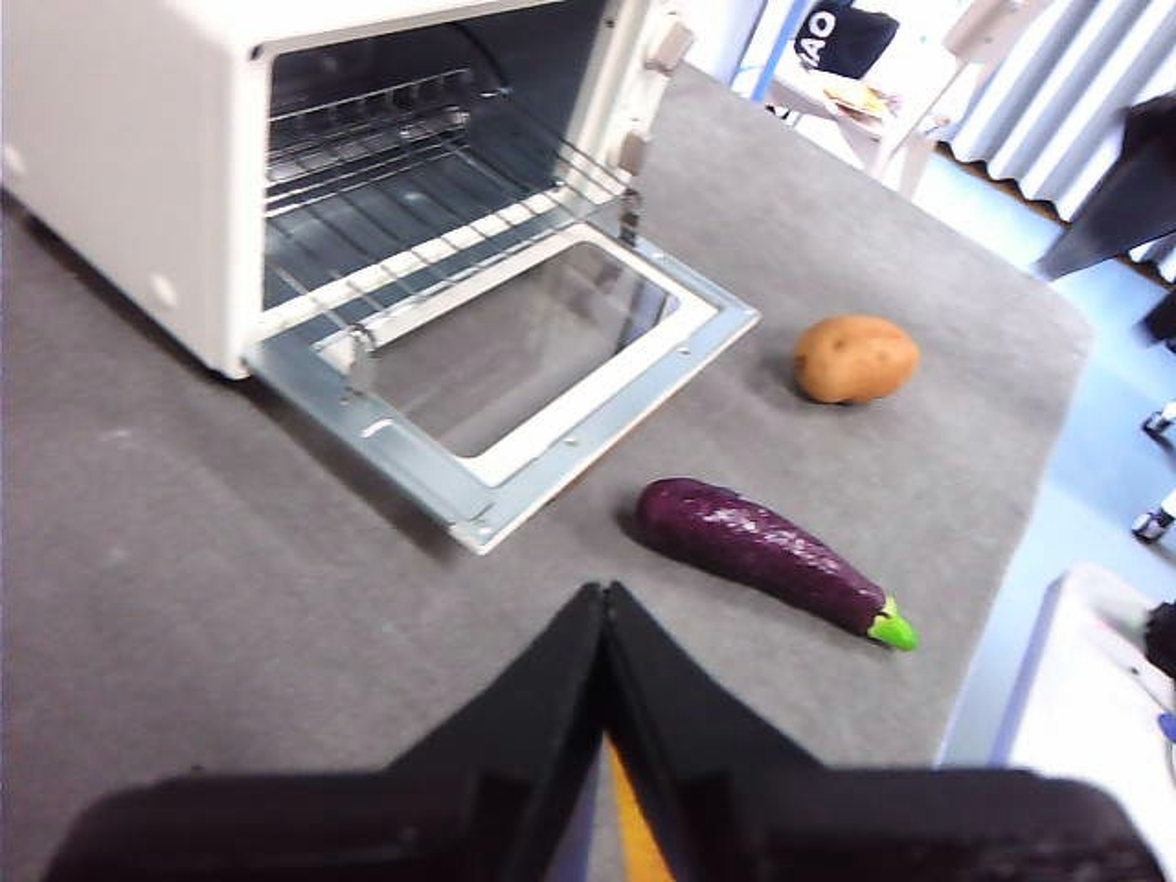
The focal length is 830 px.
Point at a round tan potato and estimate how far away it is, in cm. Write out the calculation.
Location: (855, 359)
Edge pixels: (792, 359), (919, 359)
Apparent span = 919 − 792 = 127 px
Real span ≈ 8.9 cm
Depth = focal length × real span / apparent span = 830 × 8.9 / 127 = 58.2 cm
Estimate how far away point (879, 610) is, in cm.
45.2
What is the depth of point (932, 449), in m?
0.608
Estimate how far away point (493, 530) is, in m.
0.382
